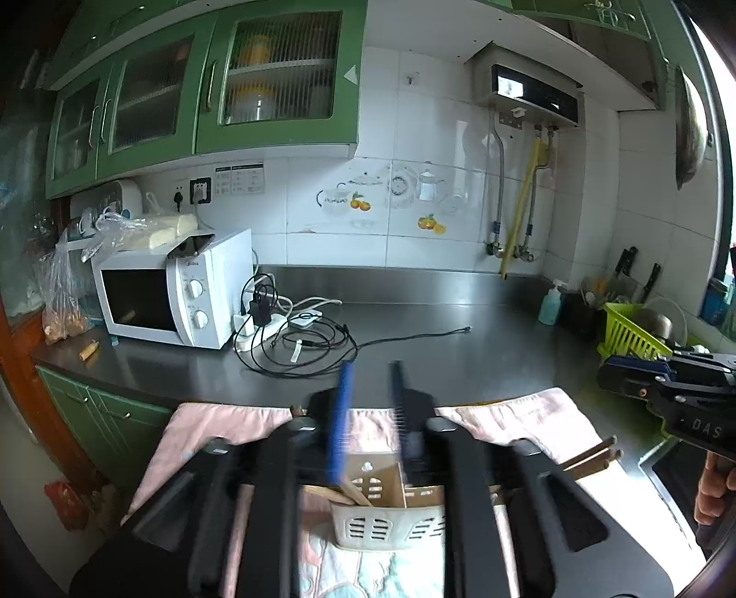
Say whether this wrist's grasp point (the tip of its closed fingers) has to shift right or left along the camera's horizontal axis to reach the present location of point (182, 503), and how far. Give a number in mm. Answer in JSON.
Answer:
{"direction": "left", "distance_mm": 50}

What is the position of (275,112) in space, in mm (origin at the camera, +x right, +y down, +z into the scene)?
(-242, -468, 580)

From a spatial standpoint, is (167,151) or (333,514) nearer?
(333,514)

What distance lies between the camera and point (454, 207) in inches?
35.29

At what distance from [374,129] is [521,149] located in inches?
21.03

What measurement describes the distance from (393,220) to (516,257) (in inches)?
19.44

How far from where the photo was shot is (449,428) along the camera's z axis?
76mm

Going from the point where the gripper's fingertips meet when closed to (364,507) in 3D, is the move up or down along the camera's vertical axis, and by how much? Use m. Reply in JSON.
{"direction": "down", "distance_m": 0.134}

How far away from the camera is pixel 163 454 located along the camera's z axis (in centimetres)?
30.7

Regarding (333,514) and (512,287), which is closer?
(333,514)

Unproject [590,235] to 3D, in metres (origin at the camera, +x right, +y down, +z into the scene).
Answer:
(0.808, -0.229, 0.796)

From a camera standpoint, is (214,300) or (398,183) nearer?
(214,300)

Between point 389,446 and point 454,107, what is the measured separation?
965 mm

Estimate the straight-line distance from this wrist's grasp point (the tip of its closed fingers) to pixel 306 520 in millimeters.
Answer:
294

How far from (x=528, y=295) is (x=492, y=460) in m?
1.124

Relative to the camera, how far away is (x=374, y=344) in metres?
0.721

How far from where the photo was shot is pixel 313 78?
1.637 ft

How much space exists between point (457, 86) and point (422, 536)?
111.2 centimetres

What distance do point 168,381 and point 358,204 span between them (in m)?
0.736

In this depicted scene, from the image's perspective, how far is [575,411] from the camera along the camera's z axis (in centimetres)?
44.2

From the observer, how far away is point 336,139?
0.508 meters

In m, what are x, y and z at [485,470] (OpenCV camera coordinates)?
(0.030, 0.046, 0.060)

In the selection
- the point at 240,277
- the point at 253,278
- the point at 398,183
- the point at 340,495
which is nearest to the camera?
the point at 340,495

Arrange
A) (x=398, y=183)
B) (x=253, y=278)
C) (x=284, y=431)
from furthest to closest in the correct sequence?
(x=398, y=183) → (x=253, y=278) → (x=284, y=431)

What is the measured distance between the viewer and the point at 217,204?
814 millimetres

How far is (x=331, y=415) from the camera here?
0.283 ft

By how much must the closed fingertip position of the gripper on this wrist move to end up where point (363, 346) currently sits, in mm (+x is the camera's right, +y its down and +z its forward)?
(-18, 89, 581)
